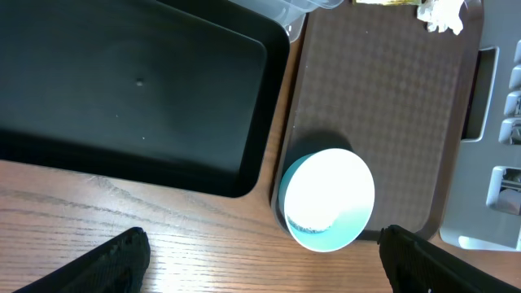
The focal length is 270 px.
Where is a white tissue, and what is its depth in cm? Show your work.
Location: (438, 11)
Edge pixels: (417, 16), (458, 17)
Apparent size = sqrt((458 - 417)**2 + (17 - 16)**2) = 41 px
Physical size ~ 5.7 cm
Depth = focal length * physical size / apparent size = 270 * 5.7 / 41 = 37.5 cm
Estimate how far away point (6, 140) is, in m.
0.232
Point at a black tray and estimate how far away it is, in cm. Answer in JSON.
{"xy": [142, 78], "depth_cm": 26.5}
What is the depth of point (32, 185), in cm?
24.0
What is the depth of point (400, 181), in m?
0.391
